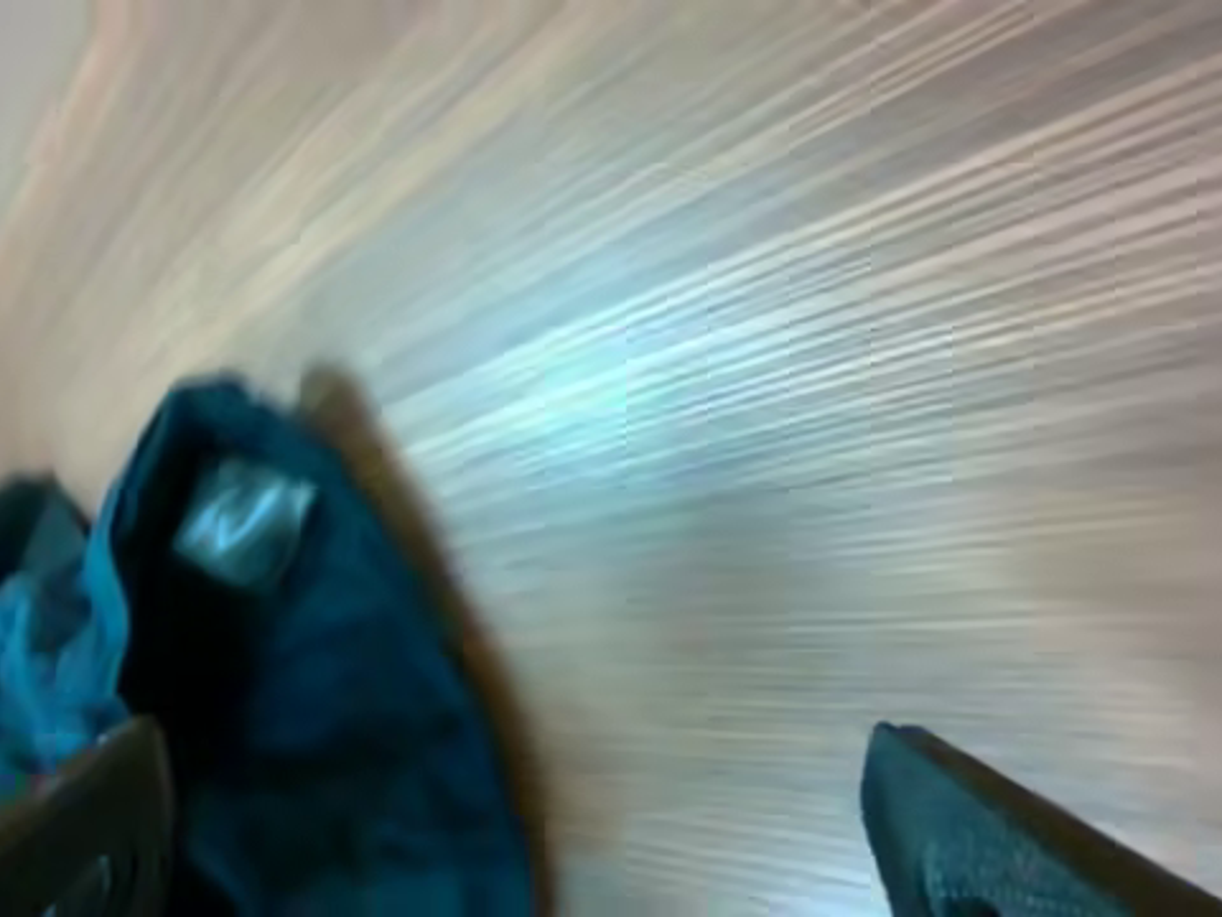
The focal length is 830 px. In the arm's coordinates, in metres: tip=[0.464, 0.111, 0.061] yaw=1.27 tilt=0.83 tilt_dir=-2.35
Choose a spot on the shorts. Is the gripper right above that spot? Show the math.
Shorts: pixel (304, 714)
Going straight down, the gripper lands at: (821, 629)
Error right in the picture ≈ -0.123 m
Error up in the picture ≈ -0.041 m
Picture right, in the arm's axes = (cos(yaw), sin(yaw)) = (cos(1.27), sin(1.27)) = (0.296, 0.955)
Picture up, in the arm's axes = (-sin(yaw), cos(yaw)) = (-0.955, 0.296)
Move = error right * picture right + error up * picture up = -0.123 * (0.296, 0.955) + (-0.041) * (-0.955, 0.296) = (0.003, -0.130) m
Target = tip + move = (0.464, 0.111) + (0.003, -0.130) = (0.467, -0.019) m
Length of the move = sqrt(0.003^2 + (-0.130)^2) = 0.130 m
Lined up (within 0.02 m)? 0.130 >= 0.02, so no
